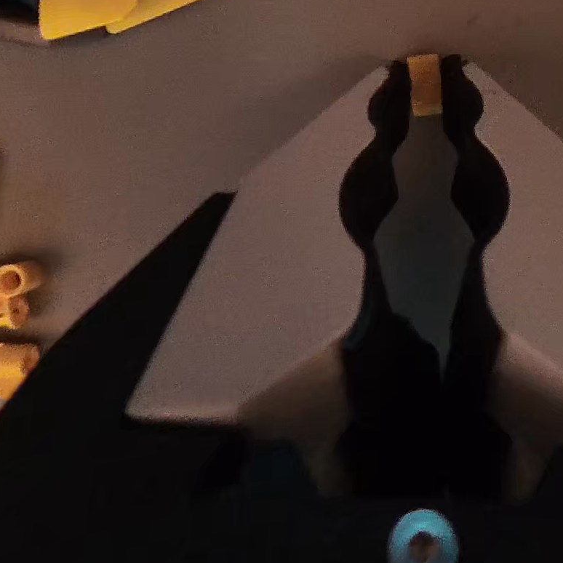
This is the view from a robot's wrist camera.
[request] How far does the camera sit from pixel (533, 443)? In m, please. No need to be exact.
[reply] about 0.07 m
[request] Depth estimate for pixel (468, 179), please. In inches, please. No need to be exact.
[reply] about 4 in
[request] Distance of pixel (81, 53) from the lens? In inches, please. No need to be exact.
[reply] about 6 in
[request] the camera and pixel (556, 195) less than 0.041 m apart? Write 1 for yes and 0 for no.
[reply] 0
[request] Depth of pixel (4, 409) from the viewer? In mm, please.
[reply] about 79 mm
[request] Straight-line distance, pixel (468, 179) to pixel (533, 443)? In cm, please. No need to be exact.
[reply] about 5 cm
